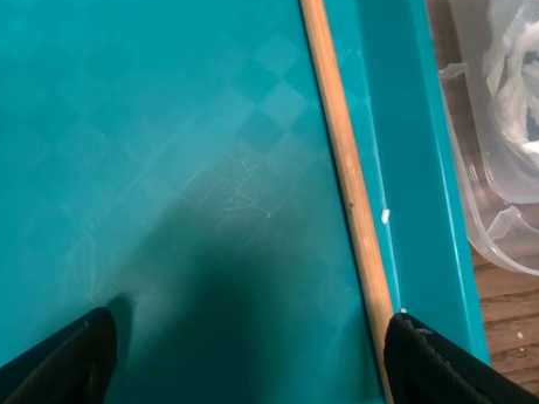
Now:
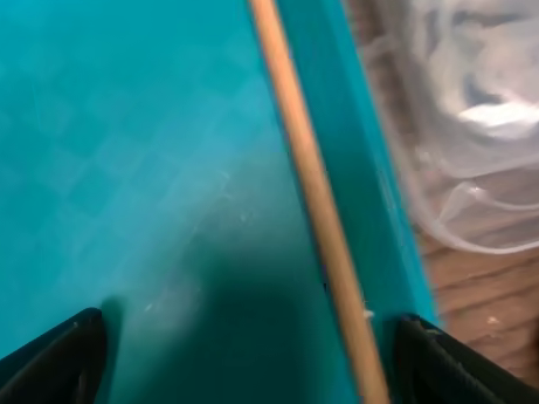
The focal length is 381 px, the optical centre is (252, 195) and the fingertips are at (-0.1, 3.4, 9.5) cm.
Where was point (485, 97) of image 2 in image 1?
out of view
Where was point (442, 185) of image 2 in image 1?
[494, 207]
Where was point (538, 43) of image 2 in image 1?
out of view
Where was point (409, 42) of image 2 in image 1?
[488, 73]
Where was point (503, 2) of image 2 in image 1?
out of view
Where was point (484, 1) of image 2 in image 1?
out of view
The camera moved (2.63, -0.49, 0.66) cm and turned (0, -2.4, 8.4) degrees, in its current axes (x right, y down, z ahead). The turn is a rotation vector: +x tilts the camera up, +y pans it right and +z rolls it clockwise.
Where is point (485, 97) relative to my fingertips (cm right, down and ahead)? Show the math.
In image 1: out of view, so can't triangulate
Depth by eye ≈ 10.3 cm
Right of the camera = (x − centre x) × depth ÷ focal length = (485 − 252) × 10.3 ÷ 381 = 6.3 cm
Down from the camera = (y − centre y) × depth ÷ focal length = (97 − 195) × 10.3 ÷ 381 = -2.6 cm
Offset = (right, down, depth) − fingertips = (6.3, -2.6, 10.3) − (-0.1, 3.4, 9.5) = (6.4, -6.0, 0.8) cm
Is that point where the fingertips would close? no
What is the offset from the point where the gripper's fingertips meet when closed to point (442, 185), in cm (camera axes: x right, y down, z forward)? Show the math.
In image 1: (494, 207)
Lens distortion: small
Corrected for the turn = (494, 207) rotated by (0, 2.4, -8.4) degrees = (516, 170)
Parallax in x = 516 − 442 = 74 px
Pixels from centre = 516 − 252 = 264 px
Depth = (focal length × move right − pixels from centre × move ahead) ÷ parallax = (381 × 2.63 − 264 × 0.66) ÷ 74 = (1002.03 − 174.24) ÷ 74 = 827.79 ÷ 74 = 11.2 cm
Right of the camera = (x − centre x) × depth ÷ focal length = (442 − 252) × 11.2 ÷ 381 = 5.6 cm
Down from the camera = (y − centre y) × depth ÷ focal length = (185 − 195) × 11.2 ÷ 381 = -0.3 cm
Offset = (right, down, depth) − fingertips = (5.6, -0.3, 11.2) − (-0.1, 3.4, 9.5) = (5.7, -3.7, 1.7) cm
Is that point where the fingertips would close? no
